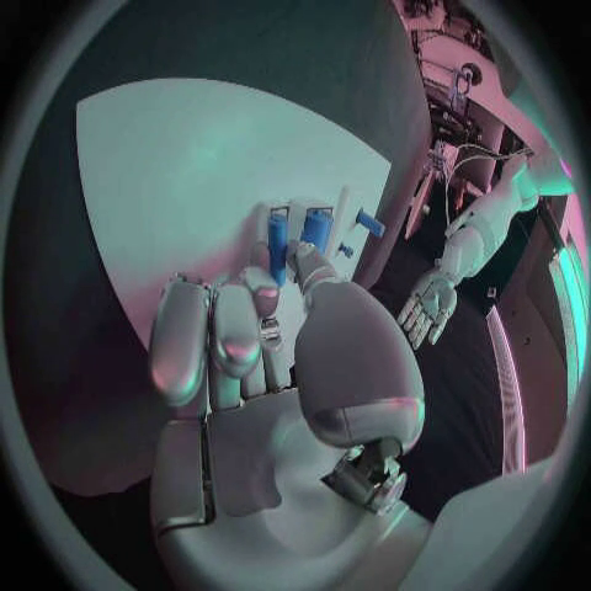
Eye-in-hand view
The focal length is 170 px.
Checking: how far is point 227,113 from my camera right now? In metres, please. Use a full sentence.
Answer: The camera sees point 227,113 at a depth of 0.072 metres.
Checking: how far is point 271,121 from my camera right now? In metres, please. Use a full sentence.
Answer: The camera sees point 271,121 at a depth of 0.092 metres.
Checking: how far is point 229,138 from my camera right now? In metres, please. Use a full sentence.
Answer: The camera sees point 229,138 at a depth of 0.082 metres.
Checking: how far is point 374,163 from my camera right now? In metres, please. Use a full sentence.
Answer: The camera sees point 374,163 at a depth of 0.209 metres.
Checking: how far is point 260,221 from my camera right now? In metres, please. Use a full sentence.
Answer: The camera sees point 260,221 at a depth of 0.130 metres.
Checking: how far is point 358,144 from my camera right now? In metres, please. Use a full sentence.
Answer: The camera sees point 358,144 at a depth of 0.165 metres.
